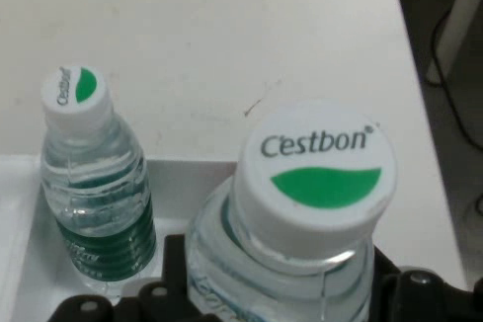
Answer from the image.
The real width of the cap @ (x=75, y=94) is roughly 31 millimeters.
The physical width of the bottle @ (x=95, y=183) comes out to 58 millimeters.
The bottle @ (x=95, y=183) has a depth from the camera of 311 millimeters.
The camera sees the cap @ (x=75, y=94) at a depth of 278 millimeters.
